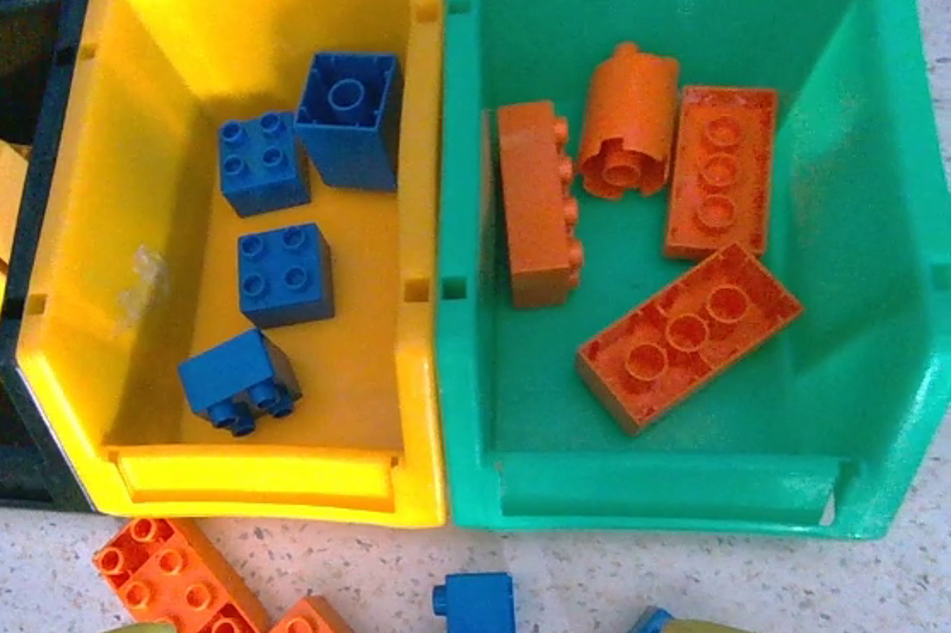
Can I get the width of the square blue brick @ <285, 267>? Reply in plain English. Just about 34 mm.
